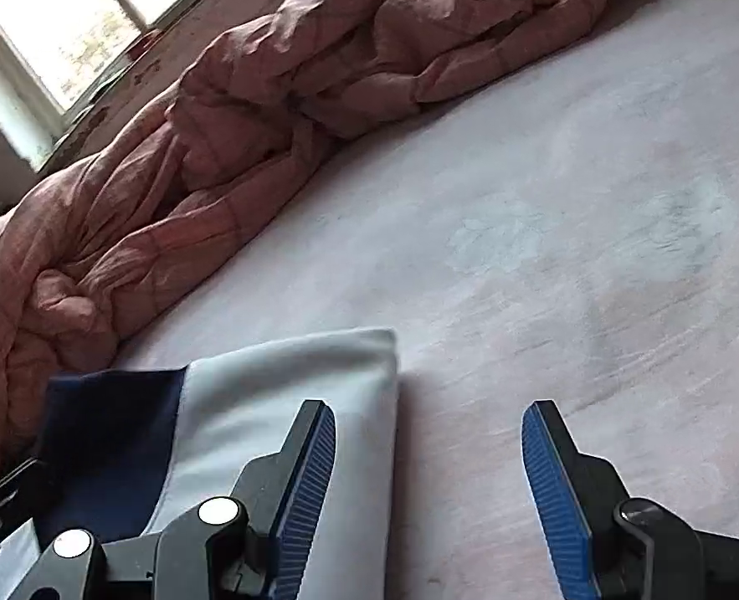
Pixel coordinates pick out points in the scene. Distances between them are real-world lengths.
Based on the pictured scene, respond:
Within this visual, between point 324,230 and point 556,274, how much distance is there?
27.4 centimetres

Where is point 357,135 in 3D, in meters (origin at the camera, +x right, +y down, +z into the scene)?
(-0.017, -0.208, 0.632)

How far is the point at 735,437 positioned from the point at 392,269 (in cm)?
25.9

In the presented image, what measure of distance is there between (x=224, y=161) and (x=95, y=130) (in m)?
0.908

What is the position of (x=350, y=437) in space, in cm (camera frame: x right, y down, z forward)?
(-0.9, 5.9, 21.8)

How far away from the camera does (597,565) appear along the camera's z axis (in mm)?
68

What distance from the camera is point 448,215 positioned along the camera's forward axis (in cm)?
36.9

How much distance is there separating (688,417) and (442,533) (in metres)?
0.108

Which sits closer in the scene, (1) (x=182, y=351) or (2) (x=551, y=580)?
(2) (x=551, y=580)

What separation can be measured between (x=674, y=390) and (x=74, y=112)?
1.705m

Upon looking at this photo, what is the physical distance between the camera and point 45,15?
1.185 m

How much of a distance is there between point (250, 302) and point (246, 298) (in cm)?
1.5

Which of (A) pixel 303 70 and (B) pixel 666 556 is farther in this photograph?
(A) pixel 303 70

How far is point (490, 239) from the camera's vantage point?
31.7 centimetres

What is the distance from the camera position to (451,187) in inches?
15.59

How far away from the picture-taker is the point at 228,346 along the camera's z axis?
0.431 metres

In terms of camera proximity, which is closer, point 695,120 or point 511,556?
point 511,556

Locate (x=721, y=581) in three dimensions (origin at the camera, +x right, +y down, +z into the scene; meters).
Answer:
(0.054, 0.046, 0.058)

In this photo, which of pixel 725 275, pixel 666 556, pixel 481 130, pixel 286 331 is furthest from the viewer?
pixel 481 130

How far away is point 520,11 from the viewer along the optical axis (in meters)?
0.474

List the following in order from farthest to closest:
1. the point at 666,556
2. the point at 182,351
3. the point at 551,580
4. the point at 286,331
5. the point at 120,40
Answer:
the point at 120,40
the point at 182,351
the point at 286,331
the point at 551,580
the point at 666,556

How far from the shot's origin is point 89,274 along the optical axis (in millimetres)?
603

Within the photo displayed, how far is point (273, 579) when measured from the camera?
7.3 centimetres
